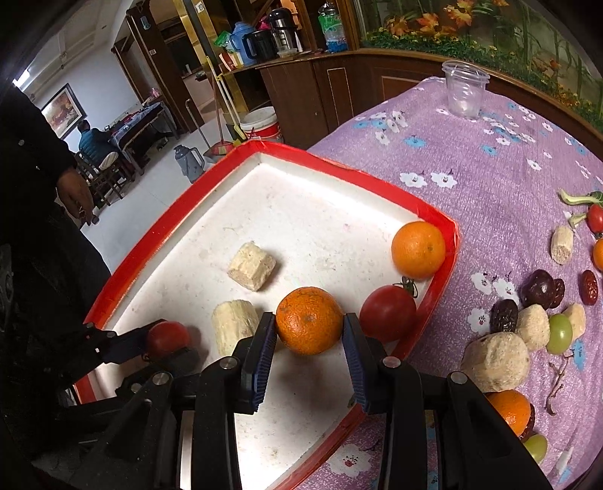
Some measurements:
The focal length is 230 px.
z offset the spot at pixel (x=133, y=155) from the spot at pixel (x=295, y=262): 230.4 cm
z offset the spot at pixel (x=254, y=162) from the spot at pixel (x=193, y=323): 6.9 cm
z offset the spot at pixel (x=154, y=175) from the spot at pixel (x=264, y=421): 217.4 cm
